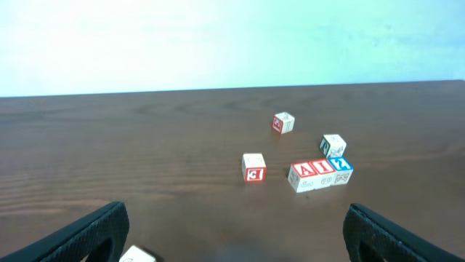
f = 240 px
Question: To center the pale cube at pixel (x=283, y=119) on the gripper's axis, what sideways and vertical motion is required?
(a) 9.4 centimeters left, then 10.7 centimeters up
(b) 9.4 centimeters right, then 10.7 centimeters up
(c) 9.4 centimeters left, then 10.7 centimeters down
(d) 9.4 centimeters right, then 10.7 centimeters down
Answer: (d)

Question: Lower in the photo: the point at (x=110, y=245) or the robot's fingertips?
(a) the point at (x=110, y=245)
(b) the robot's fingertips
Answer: (a)

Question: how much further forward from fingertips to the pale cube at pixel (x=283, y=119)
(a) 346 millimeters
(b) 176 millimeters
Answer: (a)

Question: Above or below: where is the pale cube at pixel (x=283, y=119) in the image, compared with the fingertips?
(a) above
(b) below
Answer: (a)

